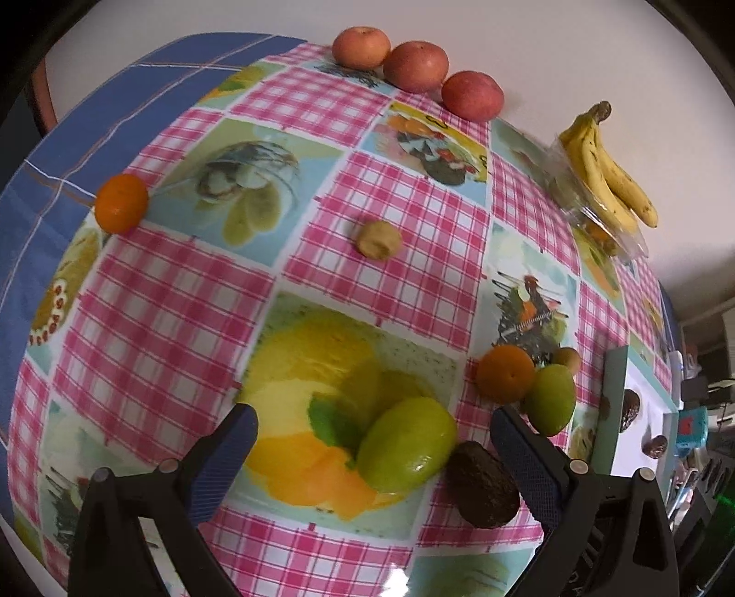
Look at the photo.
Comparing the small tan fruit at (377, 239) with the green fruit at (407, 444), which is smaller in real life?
the small tan fruit
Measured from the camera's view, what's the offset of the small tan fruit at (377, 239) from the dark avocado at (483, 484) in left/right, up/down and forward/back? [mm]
55 mm to the left / 131 mm up / 30 mm forward
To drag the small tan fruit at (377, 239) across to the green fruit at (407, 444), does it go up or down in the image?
down
